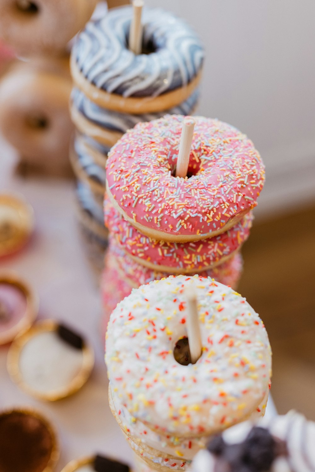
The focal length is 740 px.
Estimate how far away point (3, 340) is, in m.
0.600
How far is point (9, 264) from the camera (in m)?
0.675
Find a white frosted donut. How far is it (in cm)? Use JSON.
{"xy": [198, 382], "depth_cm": 36.9}
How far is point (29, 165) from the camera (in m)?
0.752
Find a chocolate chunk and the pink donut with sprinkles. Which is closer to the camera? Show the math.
Chocolate chunk: pixel (70, 337), depth ~ 59.9 cm
Pink donut with sprinkles: pixel (191, 195), depth ~ 42.5 cm
Compare the depths: 42.5 < 59.9
Answer: pink donut with sprinkles
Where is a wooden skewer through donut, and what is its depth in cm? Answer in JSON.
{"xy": [193, 326], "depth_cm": 36.7}
